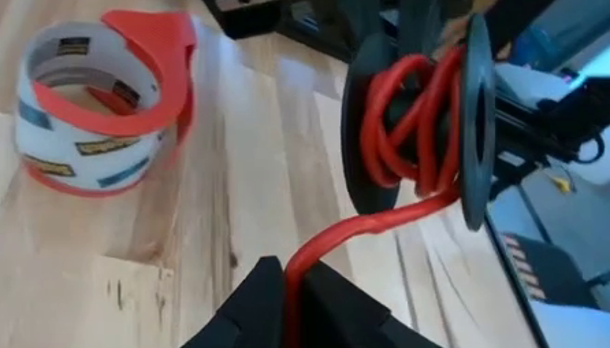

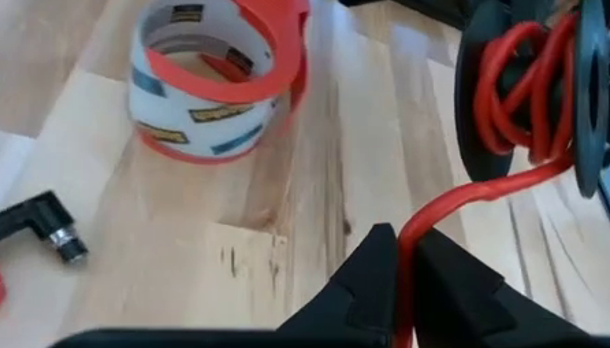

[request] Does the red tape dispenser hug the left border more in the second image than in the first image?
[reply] No
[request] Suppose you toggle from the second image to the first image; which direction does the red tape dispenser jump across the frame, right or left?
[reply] Left
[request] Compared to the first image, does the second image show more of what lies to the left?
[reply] Yes
